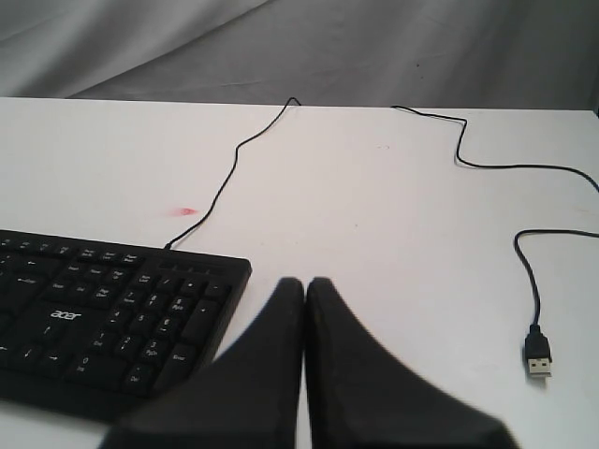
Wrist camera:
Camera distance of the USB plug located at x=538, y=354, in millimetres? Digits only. 307
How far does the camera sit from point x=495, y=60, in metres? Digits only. 1.145
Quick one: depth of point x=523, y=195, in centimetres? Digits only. 48.2
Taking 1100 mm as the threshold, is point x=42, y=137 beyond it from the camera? no
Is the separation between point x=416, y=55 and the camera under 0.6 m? no
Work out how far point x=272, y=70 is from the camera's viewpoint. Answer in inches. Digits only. 48.2
